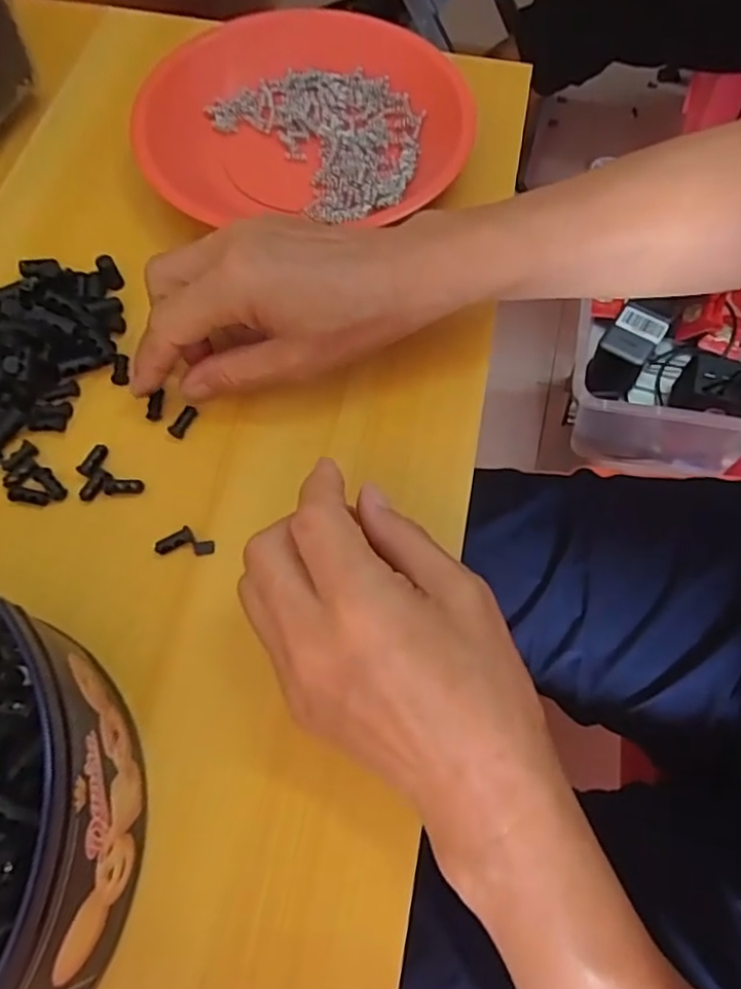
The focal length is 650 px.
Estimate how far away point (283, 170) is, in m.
0.389
